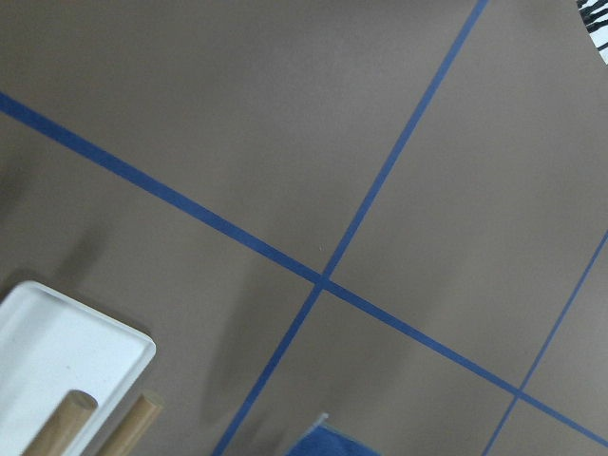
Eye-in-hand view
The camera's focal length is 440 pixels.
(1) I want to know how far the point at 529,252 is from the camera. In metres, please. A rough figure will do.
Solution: 0.54m
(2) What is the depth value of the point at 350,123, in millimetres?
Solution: 377mm
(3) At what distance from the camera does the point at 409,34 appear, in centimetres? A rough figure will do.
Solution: 39cm
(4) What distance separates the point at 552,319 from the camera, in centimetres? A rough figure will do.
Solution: 60cm
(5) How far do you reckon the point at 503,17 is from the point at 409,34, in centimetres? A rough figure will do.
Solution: 12cm
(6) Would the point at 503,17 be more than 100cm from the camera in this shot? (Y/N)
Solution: N
